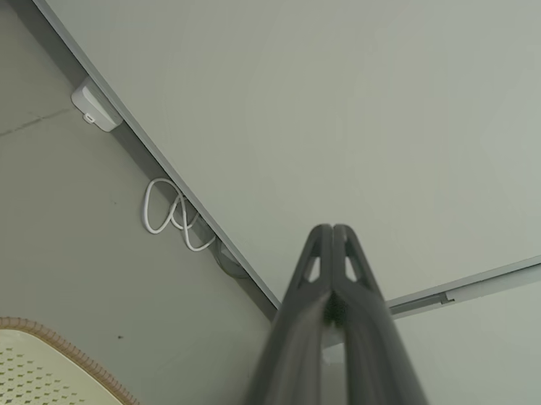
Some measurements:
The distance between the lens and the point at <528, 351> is 86.7 cm.
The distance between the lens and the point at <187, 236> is 88.2 cm.
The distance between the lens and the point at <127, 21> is 67.3 cm.
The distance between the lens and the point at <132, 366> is 64.2 cm.
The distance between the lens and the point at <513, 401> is 98.2 cm.
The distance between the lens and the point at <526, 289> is 76.8 cm.
